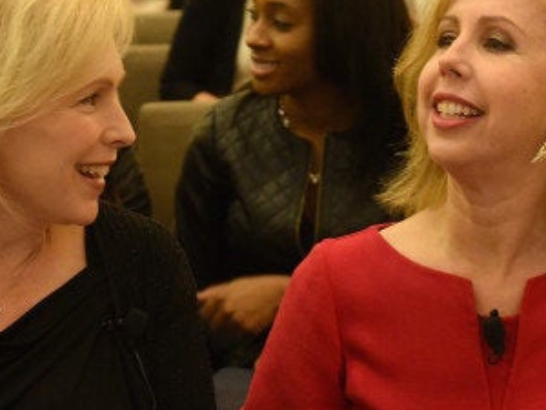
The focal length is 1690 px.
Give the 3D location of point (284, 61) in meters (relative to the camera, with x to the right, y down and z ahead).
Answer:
(0.02, -0.27, 3.17)

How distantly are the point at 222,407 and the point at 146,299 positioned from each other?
82 centimetres

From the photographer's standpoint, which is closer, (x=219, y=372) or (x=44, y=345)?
(x=44, y=345)

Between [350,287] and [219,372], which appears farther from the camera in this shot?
[219,372]

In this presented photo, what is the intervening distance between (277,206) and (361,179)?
0.53 feet

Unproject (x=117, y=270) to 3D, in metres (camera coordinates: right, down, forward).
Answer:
(-0.20, 0.08, 2.13)

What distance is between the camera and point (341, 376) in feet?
7.12

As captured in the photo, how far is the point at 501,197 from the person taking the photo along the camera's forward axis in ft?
7.11

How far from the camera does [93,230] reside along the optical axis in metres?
2.16

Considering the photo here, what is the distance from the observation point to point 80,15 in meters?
2.02

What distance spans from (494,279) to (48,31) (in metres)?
0.65

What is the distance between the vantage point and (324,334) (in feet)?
7.08

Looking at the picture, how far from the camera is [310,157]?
124 inches

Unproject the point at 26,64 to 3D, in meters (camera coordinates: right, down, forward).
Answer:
(-0.29, -0.17, 1.98)

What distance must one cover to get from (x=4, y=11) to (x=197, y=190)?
123 cm

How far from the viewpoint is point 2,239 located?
6.90ft

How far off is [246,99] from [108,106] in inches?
48.7

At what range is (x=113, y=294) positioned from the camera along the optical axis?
2.11m

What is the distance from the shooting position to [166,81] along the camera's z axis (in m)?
4.65

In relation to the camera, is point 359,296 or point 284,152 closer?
point 359,296

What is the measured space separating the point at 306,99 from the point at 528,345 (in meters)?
1.18
